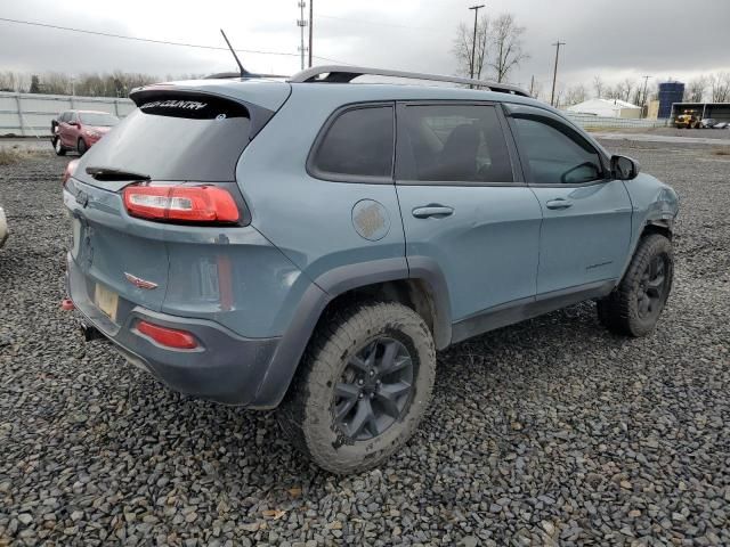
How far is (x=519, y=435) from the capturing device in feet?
9.30

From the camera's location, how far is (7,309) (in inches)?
175

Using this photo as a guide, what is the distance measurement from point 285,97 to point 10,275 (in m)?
4.48

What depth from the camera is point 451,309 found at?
8.94ft

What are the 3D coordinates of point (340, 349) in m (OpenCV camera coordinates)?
(-0.10, 0.31, 2.28)

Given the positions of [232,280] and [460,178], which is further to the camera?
[460,178]

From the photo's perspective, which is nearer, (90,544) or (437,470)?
(90,544)

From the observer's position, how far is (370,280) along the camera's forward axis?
231cm

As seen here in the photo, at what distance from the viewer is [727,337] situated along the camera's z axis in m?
4.18

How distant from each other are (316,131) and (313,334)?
33.2 inches

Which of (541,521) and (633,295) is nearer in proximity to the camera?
(541,521)

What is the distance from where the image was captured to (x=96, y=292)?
2.50 m

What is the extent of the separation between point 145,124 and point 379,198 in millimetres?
1112

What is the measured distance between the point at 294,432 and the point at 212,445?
2.03 feet

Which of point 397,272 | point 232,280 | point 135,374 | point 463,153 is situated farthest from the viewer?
point 135,374

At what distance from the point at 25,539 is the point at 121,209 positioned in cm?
129

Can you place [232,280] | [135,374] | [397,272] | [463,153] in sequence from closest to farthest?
[232,280] → [397,272] → [463,153] → [135,374]

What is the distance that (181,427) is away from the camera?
2.84 m

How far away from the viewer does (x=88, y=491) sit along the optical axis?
2.34 metres

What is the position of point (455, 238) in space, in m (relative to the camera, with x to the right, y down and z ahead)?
(0.43, -0.16, 2.62)

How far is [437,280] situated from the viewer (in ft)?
8.48

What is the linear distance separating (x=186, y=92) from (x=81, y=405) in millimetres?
1818

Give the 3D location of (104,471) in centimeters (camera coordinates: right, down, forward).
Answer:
(-117, 88, 248)
